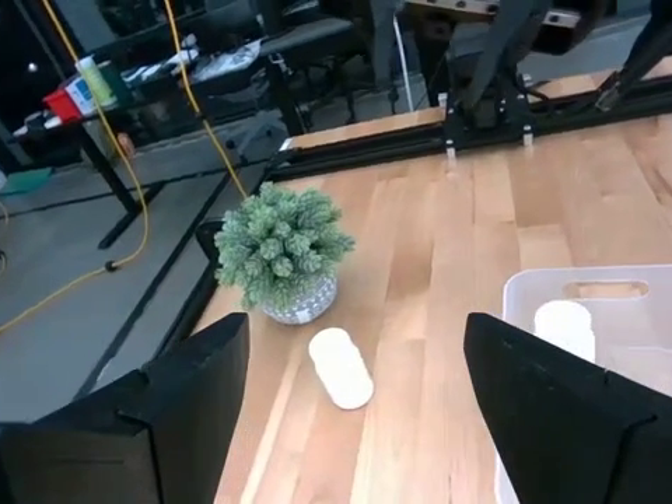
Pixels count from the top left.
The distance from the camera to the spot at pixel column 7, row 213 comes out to 4458 mm.
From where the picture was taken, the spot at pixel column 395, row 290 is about 524 mm away.
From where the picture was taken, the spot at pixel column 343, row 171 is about 795 mm away.
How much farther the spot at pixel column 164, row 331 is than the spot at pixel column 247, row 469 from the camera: 1767 mm.
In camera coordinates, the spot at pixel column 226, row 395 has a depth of 70 mm.
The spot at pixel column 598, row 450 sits 62 mm from the camera.
